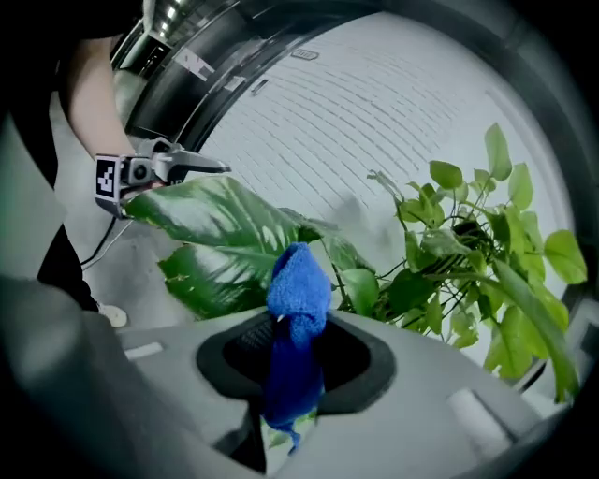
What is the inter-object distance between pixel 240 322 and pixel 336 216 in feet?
2.134

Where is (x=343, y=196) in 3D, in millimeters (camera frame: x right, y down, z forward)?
(209, -204, 650)

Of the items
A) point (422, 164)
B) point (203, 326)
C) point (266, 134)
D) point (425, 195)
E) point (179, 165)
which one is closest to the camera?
point (203, 326)

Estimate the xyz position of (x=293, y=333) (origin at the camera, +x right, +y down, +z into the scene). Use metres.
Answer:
(-0.004, 0.059, 0.079)

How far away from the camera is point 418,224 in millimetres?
534

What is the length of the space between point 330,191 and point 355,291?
58.2cm

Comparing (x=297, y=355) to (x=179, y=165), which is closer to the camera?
(x=297, y=355)

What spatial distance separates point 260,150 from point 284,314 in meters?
0.965

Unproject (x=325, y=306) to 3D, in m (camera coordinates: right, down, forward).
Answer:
(0.016, 0.045, 0.088)

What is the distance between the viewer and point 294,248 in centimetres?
10.9

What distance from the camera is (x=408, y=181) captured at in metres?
0.543

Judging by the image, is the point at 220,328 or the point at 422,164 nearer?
the point at 220,328

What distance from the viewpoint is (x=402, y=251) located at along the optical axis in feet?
1.876

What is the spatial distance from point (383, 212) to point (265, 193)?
64.1cm

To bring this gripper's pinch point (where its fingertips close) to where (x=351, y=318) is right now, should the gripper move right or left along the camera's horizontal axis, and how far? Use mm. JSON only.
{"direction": "right", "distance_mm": 40}

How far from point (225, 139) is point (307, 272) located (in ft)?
4.172

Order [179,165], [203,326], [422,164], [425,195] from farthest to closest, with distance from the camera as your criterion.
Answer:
[422,164], [425,195], [179,165], [203,326]

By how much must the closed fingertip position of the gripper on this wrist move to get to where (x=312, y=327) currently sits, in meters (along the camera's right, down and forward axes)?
(0.014, 0.002, -0.027)

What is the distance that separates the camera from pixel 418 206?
15.82 inches

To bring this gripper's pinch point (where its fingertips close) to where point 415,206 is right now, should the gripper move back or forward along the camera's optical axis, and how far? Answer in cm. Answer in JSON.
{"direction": "forward", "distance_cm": 30.1}

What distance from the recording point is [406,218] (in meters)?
0.463

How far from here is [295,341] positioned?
7.8cm

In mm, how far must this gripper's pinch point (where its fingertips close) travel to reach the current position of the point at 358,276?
131

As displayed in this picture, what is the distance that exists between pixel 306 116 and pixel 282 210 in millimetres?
678

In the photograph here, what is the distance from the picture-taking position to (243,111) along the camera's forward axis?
2.690 feet

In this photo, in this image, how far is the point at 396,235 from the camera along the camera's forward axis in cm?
57.9
